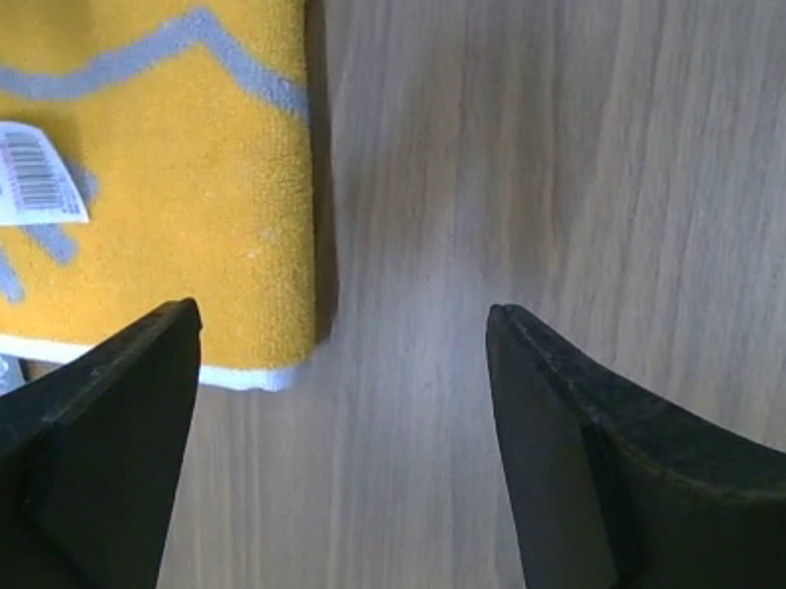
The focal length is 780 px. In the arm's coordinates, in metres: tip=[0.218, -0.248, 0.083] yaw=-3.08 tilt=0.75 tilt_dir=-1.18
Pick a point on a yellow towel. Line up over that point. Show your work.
Yellow towel: at (142, 40)
Spot straight below the gripper: (423, 244)
Offset right in the picture: about -0.069 m
Offset up in the picture: about 0.055 m
Picture right, in the arm's axes = (cos(yaw), sin(yaw)) = (cos(-3.08), sin(-3.08)) = (-0.998, -0.062)
Picture up, in the arm's axes = (-sin(yaw), cos(yaw)) = (0.062, -0.998)
Move = offset right * picture right + offset up * picture up = -0.069 * (-0.998, -0.062) + 0.055 * (0.062, -0.998) = (0.072, -0.051) m
Goal = tip + move = (0.218, -0.248) + (0.072, -0.051) = (0.290, -0.299) m
Length of the move = sqrt(0.072^2 + (-0.051)^2) = 0.088 m
Lined up already (within 0.02 m)? 0.088 >= 0.02, so no
